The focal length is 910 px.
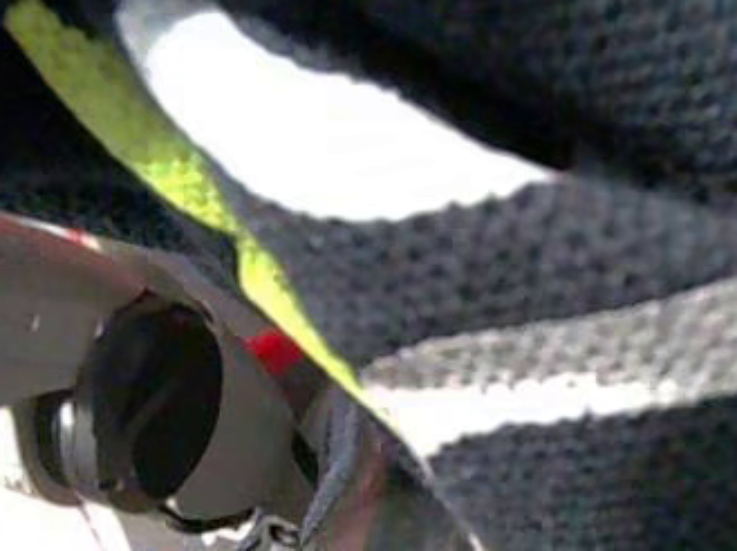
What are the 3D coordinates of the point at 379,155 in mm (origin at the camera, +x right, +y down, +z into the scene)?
(1, -7, 52)

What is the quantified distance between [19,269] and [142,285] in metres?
0.06

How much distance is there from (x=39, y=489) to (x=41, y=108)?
27.7 centimetres

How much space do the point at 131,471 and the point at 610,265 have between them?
0.937 ft

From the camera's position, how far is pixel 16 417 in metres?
0.29

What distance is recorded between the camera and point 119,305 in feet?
0.99

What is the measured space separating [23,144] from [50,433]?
9.80 inches

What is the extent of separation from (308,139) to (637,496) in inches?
1.09

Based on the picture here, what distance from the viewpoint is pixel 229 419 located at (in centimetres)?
35.4

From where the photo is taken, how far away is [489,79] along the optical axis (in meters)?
0.05

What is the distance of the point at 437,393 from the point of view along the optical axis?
5.3 centimetres

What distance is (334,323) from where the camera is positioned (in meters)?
0.05

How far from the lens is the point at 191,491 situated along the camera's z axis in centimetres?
34.4

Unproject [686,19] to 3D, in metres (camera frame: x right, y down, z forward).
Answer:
(0.017, -0.014, 0.049)

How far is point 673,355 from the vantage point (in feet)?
0.16

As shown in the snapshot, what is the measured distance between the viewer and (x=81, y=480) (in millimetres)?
301

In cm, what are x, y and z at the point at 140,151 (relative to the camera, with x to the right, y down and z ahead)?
(-1.4, -0.7, 5.8)
